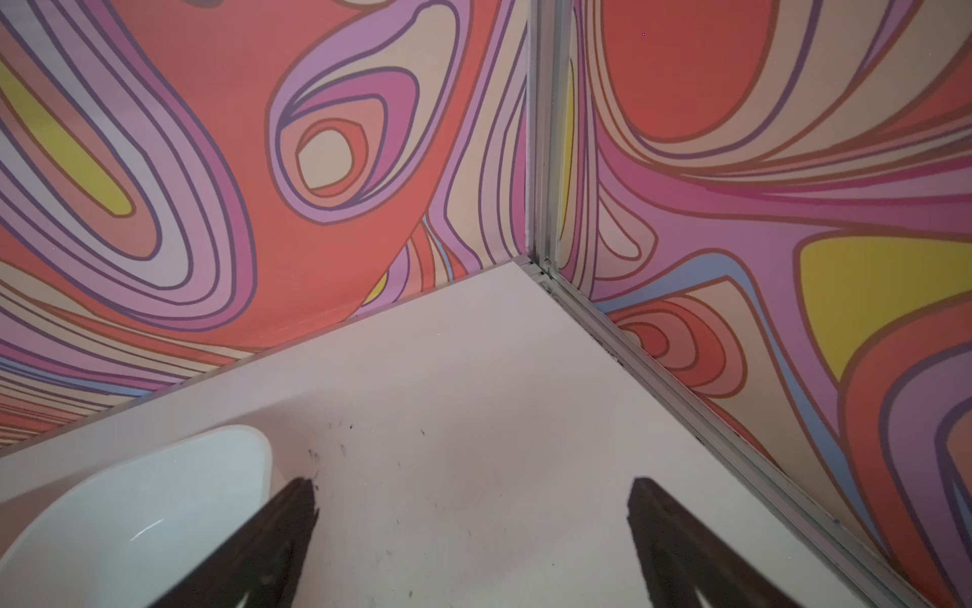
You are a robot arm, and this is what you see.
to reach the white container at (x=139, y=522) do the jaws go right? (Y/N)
N
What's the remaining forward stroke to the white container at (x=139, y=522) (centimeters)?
10.7
